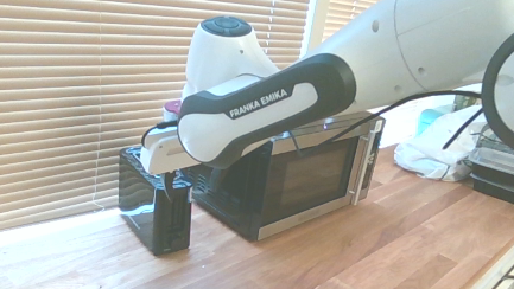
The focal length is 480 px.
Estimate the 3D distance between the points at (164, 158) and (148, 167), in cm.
2.8
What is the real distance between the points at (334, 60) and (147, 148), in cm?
36.6
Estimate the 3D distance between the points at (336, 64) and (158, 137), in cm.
34.6
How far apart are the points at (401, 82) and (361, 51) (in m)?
0.048
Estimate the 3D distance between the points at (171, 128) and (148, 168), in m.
0.074
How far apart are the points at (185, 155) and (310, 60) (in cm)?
34.9
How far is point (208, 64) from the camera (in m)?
0.629
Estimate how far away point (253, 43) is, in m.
0.625
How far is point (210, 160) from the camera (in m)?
0.582
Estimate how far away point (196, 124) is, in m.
0.563
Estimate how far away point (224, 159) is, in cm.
57.5
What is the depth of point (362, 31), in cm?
45.2
